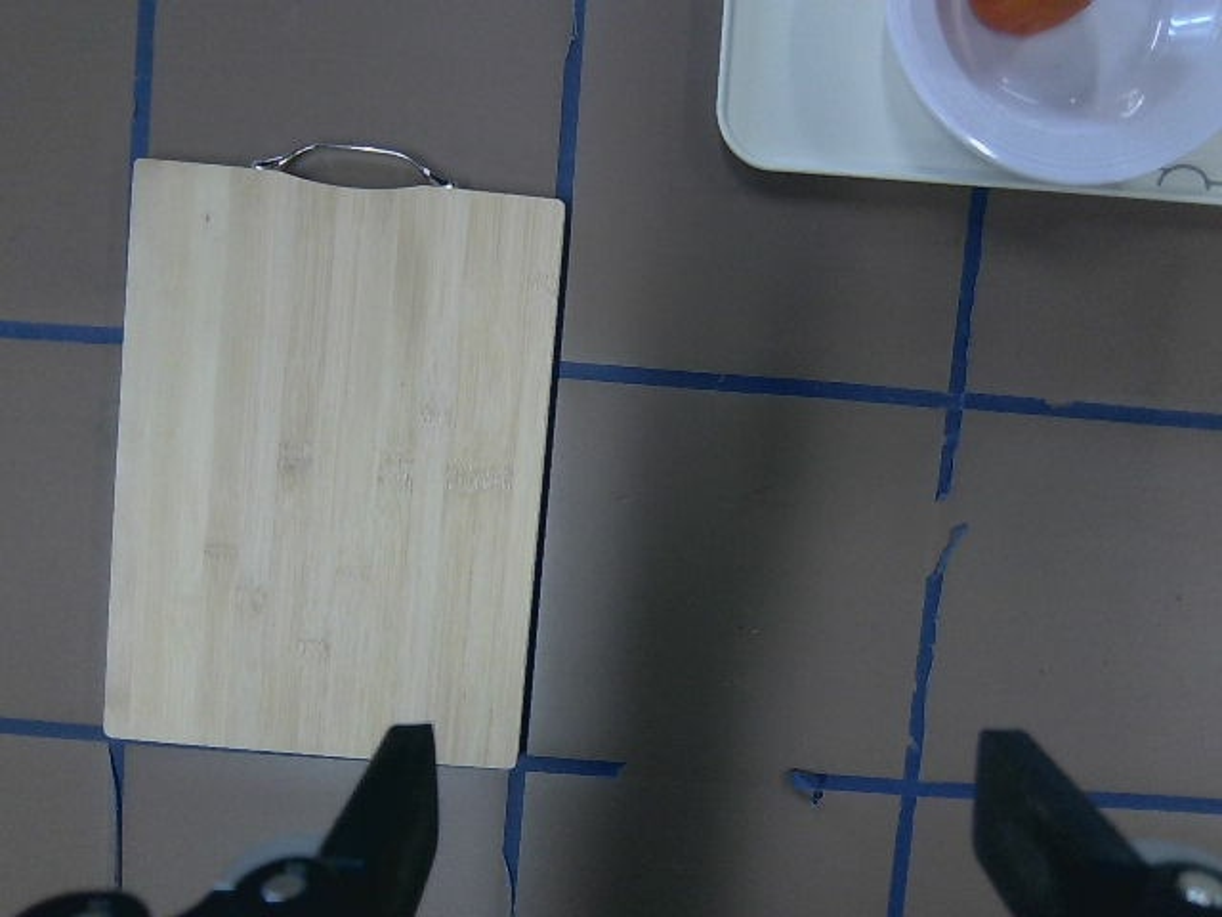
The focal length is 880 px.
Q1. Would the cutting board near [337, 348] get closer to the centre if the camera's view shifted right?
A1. no

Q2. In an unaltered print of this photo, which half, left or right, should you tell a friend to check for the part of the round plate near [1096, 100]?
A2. right

